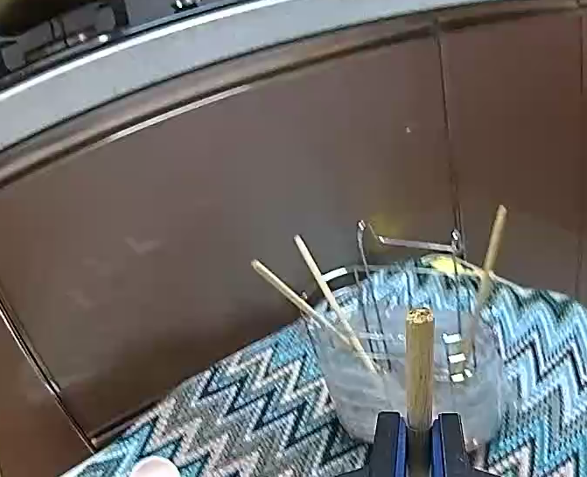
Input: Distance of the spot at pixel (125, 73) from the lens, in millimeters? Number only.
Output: 477
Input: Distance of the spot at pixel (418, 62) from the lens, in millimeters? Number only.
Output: 616
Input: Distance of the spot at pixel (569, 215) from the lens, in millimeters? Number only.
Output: 861
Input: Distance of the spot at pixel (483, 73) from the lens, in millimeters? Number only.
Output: 664
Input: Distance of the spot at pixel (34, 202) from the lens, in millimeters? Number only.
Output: 481
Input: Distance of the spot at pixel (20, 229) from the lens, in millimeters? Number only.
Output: 482
